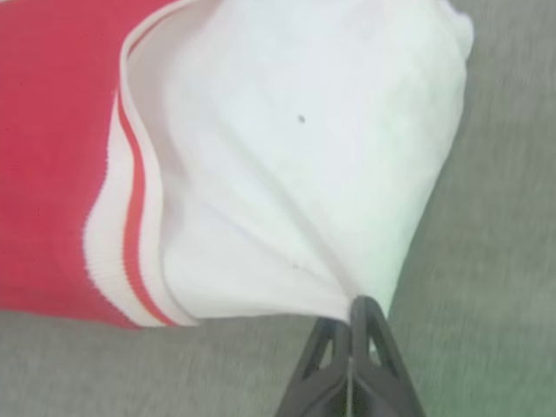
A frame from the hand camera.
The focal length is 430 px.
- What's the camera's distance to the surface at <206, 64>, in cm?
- About 16.5 centimetres.
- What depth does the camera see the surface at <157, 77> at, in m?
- About 0.167 metres.
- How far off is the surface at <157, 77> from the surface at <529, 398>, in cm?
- About 16.6 centimetres.
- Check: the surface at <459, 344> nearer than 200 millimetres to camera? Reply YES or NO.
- YES.
